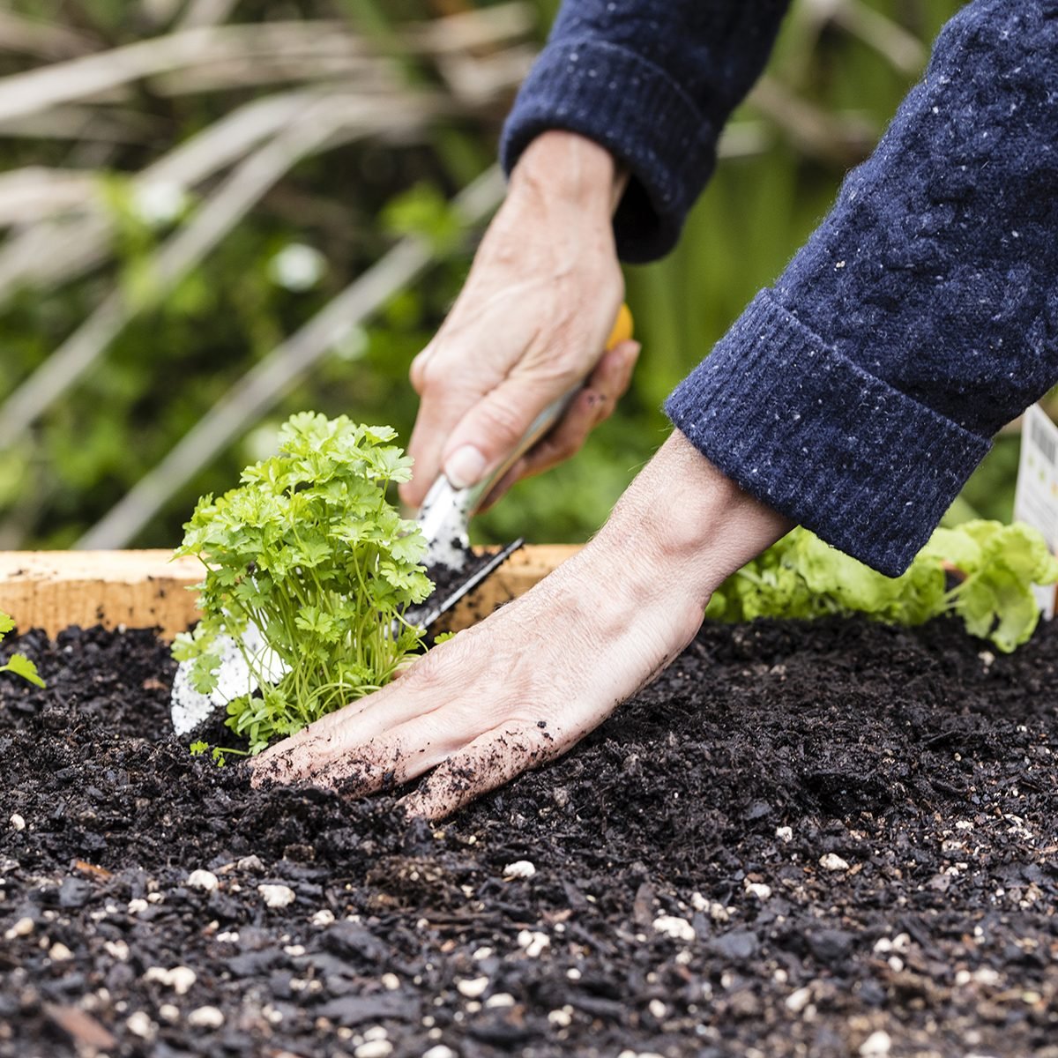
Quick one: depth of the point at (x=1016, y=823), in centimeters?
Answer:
60.7 centimeters
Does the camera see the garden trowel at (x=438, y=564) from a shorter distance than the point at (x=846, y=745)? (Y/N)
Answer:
N
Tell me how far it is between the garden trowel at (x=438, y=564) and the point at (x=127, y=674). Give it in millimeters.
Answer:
131 millimeters
